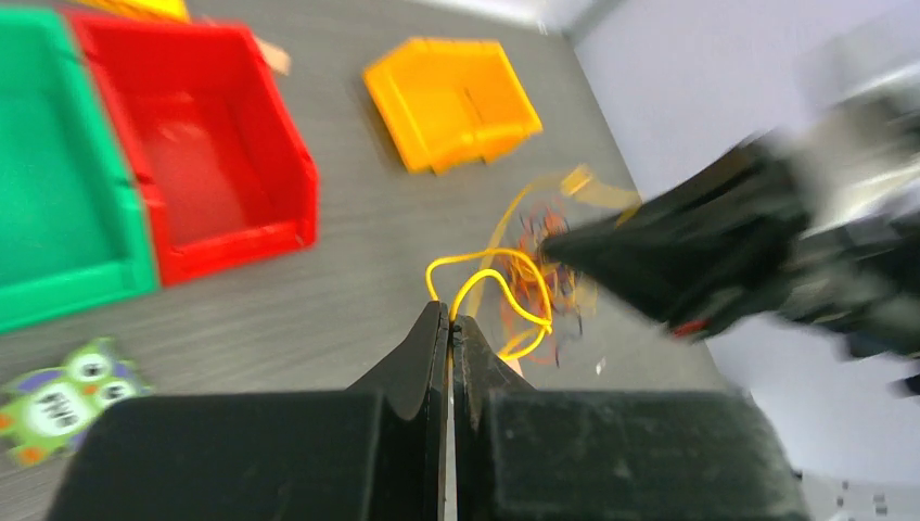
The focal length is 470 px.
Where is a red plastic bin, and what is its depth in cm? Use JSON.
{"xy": [215, 151], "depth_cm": 40.2}
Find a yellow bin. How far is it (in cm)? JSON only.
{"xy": [448, 94], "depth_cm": 60.5}
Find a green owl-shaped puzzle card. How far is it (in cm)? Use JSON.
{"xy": [62, 395], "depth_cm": 27.8}
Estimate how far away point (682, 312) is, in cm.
25.3
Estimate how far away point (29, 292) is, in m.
0.266
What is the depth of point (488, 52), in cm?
56.2
